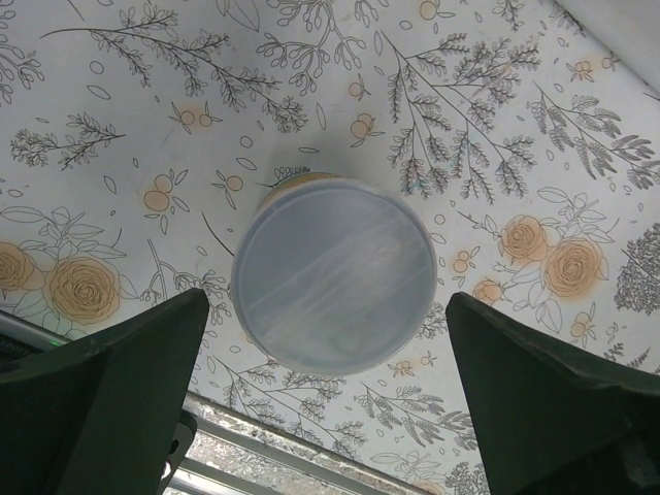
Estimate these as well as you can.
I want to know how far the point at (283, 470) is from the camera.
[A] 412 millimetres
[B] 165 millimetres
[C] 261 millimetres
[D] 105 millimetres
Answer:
[C]
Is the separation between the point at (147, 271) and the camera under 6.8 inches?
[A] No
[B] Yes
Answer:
[A]
